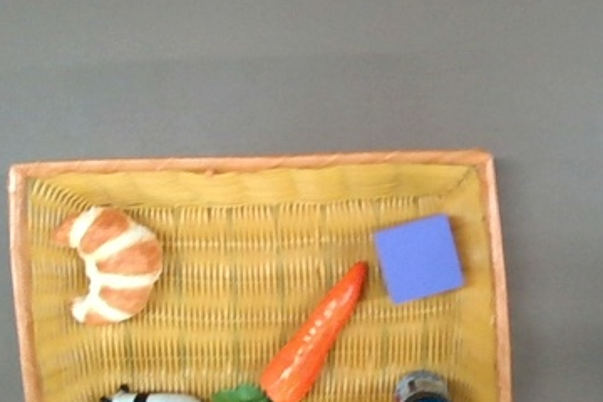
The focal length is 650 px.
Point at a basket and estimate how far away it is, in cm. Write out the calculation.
Pixel: (258, 233)
Edge pixels: (20, 334), (507, 320)
Apparent size = sqrt((507 - 20)^2 + (334 - 320)^2) = 487 px
Actual size: about 39.7 cm
Depth = focal length * actual size / apparent size = 650 * 39.7 / 487 = 53.0 cm
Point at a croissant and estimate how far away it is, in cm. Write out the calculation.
Pixel: (118, 248)
Edge pixels: (98, 206), (125, 318)
Apparent size = sqrt((125 - 98)^2 + (318 - 206)^2) = 115 px
Actual size: about 9.7 cm
Depth = focal length * actual size / apparent size = 650 * 9.7 / 115 = 54.8 cm
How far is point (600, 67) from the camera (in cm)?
58.6
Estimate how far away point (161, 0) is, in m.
0.58
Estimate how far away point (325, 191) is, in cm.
56.6
